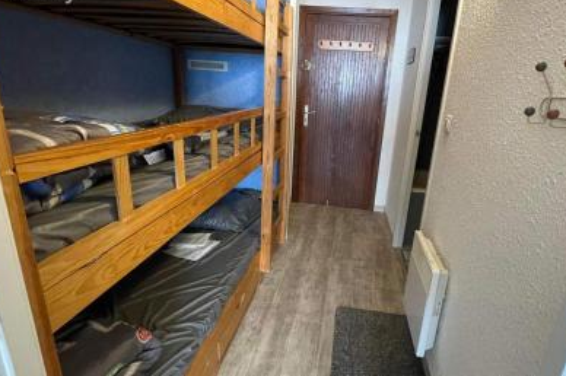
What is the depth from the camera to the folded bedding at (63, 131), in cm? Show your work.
Edges: (6, 129), (136, 129)
Physical size parallel to the image plane ≈ 35.0 cm
Size in the image = 136 - 6 = 130 px
Focal length ≈ 300 px
Depth = focal length · physical size / size in the image = 300 · 35.0 / 130 = 80.8 cm
